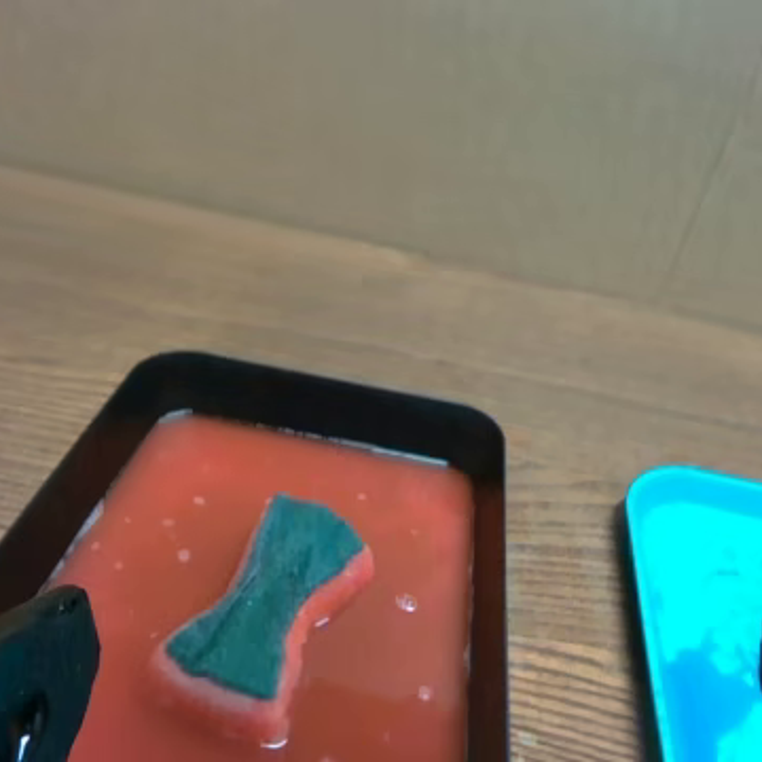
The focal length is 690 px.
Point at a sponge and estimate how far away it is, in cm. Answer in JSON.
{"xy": [225, 667], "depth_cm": 23.1}
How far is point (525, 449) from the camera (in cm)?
41.0
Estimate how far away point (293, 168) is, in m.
0.586
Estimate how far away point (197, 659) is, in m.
0.231
